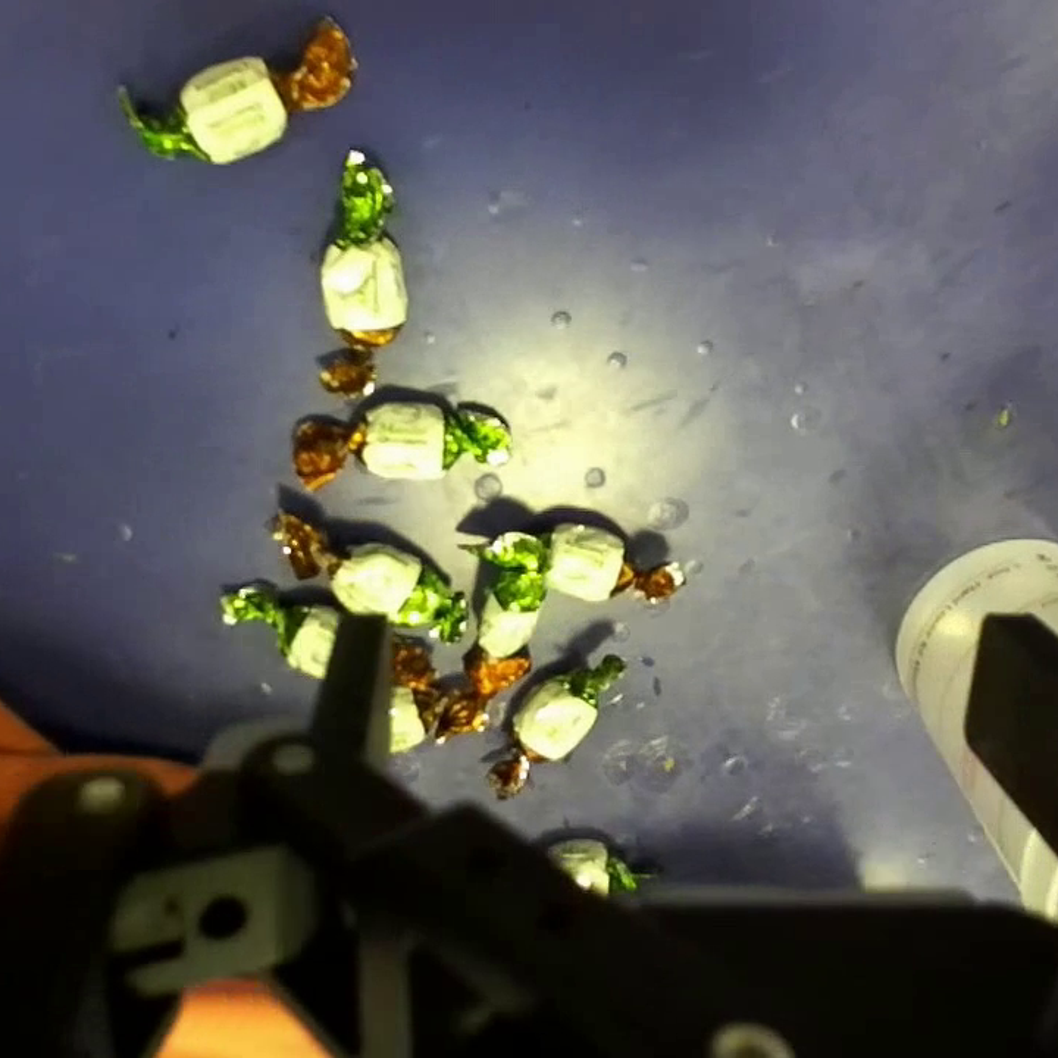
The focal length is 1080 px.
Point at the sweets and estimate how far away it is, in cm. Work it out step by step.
Position in the image: (406, 443)
Edge pixels: (293, 450), (508, 432)
Apparent size = sqrt((508 - 293)^2 + (450 - 432)^2) = 216 px
True size: about 5.8 cm
Distance from the camera = focal length * true size / apparent size = 1080 * 5.8 / 216 = 29.0 cm
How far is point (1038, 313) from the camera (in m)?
0.30
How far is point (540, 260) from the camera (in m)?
0.28
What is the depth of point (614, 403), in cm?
29.7
